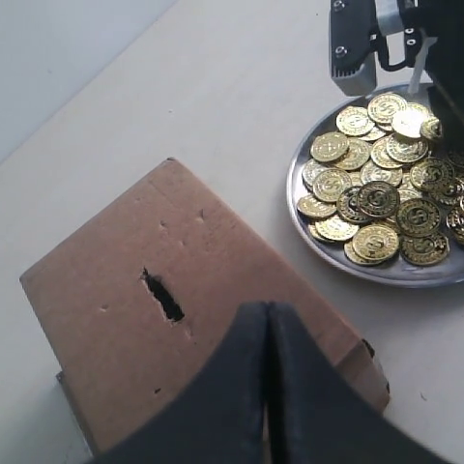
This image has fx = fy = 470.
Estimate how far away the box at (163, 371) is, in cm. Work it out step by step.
Actual size ≈ 13.6 cm
Endpoints: (85, 433), (292, 270)
Size in pixels = √((292 - 85)² + (433 - 270)²) = 263 px
Distance from the camera = focal length · actual size / size in pixels = 470 · 13.6 / 263 = 24.3 cm
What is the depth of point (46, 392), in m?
0.388
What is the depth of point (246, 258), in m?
0.274
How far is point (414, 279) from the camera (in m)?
0.338
